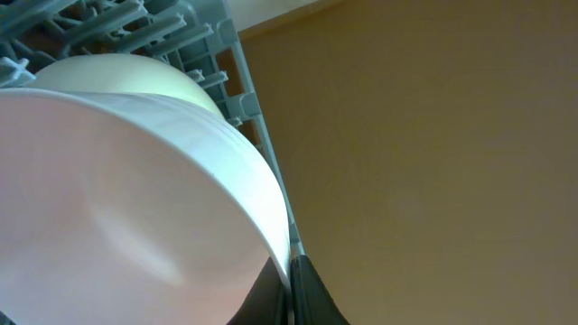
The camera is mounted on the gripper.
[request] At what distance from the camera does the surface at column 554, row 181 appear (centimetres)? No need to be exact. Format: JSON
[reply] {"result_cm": 52}
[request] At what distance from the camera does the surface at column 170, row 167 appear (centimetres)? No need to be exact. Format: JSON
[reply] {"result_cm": 13}
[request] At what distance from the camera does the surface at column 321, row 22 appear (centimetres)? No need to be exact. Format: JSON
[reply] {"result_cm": 56}
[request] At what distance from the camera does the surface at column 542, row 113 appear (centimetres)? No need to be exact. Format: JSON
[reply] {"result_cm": 51}
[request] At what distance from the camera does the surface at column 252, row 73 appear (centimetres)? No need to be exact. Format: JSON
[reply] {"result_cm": 61}
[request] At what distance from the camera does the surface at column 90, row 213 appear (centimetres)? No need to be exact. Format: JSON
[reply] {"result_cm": 14}
